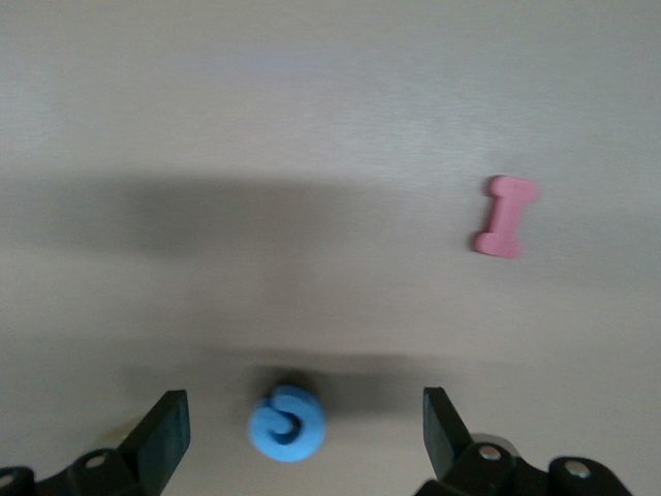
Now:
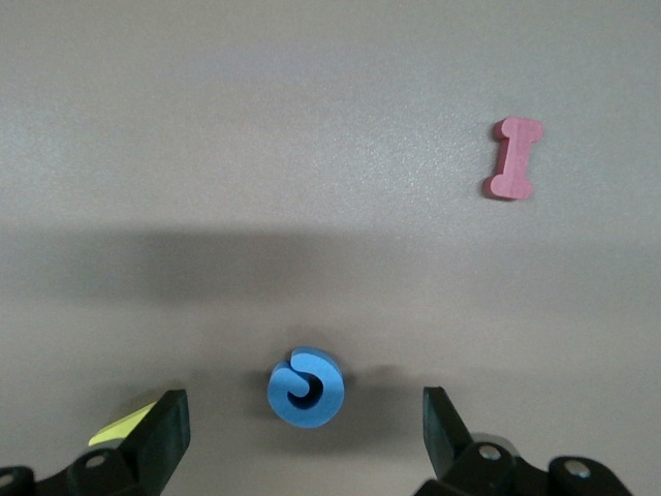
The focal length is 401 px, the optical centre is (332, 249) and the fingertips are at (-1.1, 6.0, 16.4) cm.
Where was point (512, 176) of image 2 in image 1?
[502, 234]
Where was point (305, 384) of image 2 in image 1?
[287, 423]
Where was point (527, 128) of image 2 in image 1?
[521, 189]
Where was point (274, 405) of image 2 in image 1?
[255, 440]
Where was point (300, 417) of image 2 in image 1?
[281, 451]
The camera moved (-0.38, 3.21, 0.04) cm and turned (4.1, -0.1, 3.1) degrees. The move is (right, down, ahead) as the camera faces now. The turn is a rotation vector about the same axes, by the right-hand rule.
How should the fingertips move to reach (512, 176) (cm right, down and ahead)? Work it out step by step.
Match in image 1: (502, 234)
Lens distortion: small
With the camera's turn undone = (502, 234) rotated by (-4.1, 0.1, -3.1) degrees = (502, 254)
Disparity in y = 254 - 176 = 78 px
Pixels from centre = 254 - 249 = 5 px
Depth = (focal length * move down - pixels from centre * move ahead) / disparity = (401 * 3.21 - 5 * 0.04) / 78 = (1287.21 - 0.2) / 78 = 1287.01 / 78 = 16.5 cm
Right of the camera = (x - centre x) * depth / focal length = (512 - 332) * 16.5 / 401 = 7.4 cm
Down from the camera = (y - centre y) * depth / focal length = (176 - 249) * 16.5 / 401 = -3.0 cm
Offset = (right, down, depth) - fingertips = (7.4, -3.0, 16.5) - (-1.1, 6.0, 16.4) = (8.5, -9.0, 0.1) cm
Would the fingertips close on that exact spot? no
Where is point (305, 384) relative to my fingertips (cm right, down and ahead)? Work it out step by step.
Match in image 1: (287, 423)
Lens distortion: small
With the camera's turn undone = (287, 423) rotated by (-4.1, 0.1, -3.1) degrees = (297, 460)
Disparity in y = 460 - 384 = 76 px
Pixels from centre = 460 - 249 = 211 px
Depth = (focal length * move down - pixels from centre * move ahead) / disparity = (401 * 3.21 - 211 * 0.04) / 76 = (1287.21 - 8.44) / 76 = 1278.77 / 76 = 16.8 cm
Right of the camera = (x - centre x) * depth / focal length = (305 - 332) * 16.8 / 401 = -1.1 cm
Down from the camera = (y - centre y) * depth / focal length = (384 - 249) * 16.8 / 401 = 5.7 cm
Offset = (right, down, depth) - fingertips = (-1.1, 5.7, 16.8) - (-1.1, 6.0, 16.4) = (0.0, -0.3, 0.4) cm
Would the fingertips close on that exact spot? yes
